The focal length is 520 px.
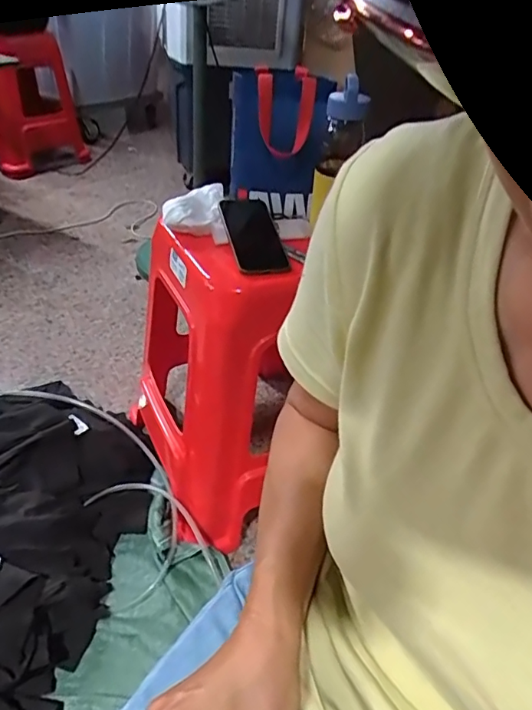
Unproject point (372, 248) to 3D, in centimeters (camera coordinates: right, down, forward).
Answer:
(5.2, -5.2, 25.3)

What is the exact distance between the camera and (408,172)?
24.1cm

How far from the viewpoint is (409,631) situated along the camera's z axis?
0.273 metres

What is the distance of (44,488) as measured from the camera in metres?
0.846

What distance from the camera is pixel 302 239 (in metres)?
0.811

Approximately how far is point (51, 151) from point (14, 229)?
55.5 cm

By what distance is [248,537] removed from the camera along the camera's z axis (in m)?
0.950

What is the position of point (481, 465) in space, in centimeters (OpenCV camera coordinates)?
(9.8, 5.0, 23.7)

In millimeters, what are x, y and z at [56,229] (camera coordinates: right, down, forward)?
(-756, -452, 1873)

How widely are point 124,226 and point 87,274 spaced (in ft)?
1.300

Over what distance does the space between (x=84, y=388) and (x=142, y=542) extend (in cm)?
42.6

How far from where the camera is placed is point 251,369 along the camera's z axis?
2.464ft

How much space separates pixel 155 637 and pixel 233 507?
228 mm

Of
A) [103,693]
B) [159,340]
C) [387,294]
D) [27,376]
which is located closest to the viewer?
[387,294]

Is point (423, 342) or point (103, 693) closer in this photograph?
point (423, 342)

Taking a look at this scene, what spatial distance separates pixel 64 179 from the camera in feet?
6.880

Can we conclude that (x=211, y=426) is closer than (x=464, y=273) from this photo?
No

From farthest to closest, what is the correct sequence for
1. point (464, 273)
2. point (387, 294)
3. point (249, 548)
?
point (249, 548)
point (387, 294)
point (464, 273)

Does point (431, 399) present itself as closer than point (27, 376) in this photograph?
Yes

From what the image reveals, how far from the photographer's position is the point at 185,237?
0.771m

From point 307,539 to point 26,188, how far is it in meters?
2.155

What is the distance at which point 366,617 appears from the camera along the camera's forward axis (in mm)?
330

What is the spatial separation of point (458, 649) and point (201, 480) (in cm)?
66.7
